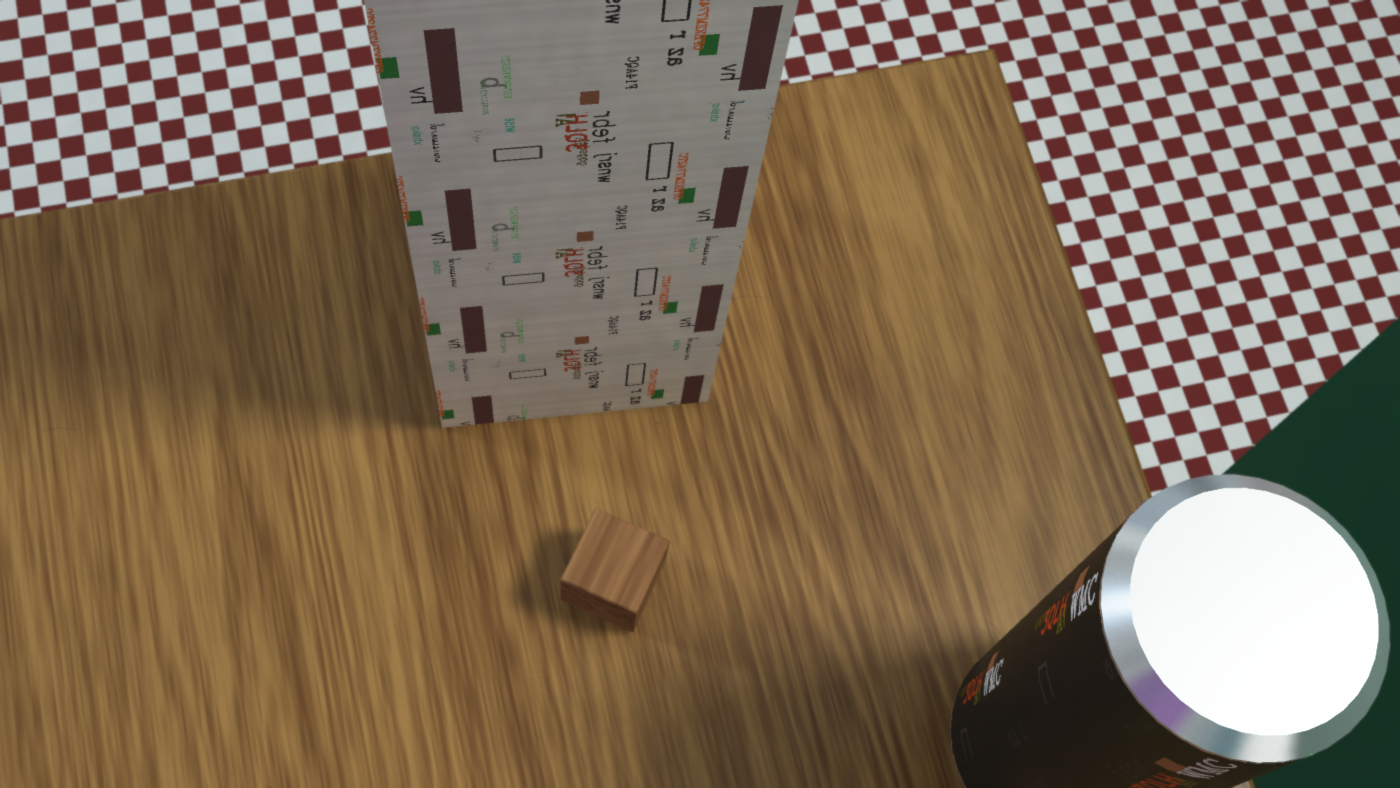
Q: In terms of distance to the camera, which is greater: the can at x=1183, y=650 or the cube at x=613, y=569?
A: The cube
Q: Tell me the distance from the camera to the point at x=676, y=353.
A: 16.4 inches
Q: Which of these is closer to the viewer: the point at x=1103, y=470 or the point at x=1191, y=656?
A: The point at x=1191, y=656
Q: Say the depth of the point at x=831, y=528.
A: 17.4 inches
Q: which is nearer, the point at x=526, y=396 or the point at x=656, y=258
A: The point at x=656, y=258
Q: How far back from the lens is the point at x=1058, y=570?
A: 17.4 inches
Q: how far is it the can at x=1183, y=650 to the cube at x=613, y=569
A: 6.1 inches
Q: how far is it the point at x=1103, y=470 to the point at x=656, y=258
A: 6.1 inches
